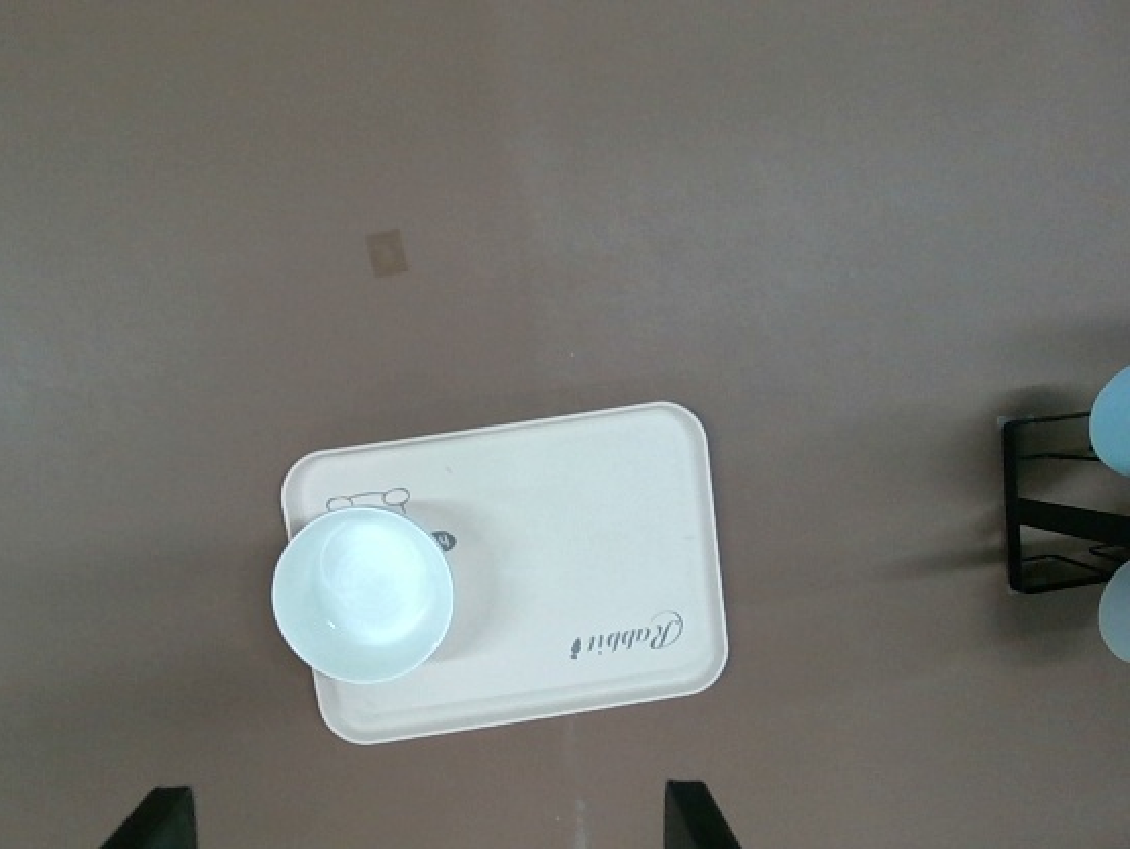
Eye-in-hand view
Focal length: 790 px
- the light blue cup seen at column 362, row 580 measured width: 12 cm
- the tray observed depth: 58 cm
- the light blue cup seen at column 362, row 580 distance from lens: 56 cm
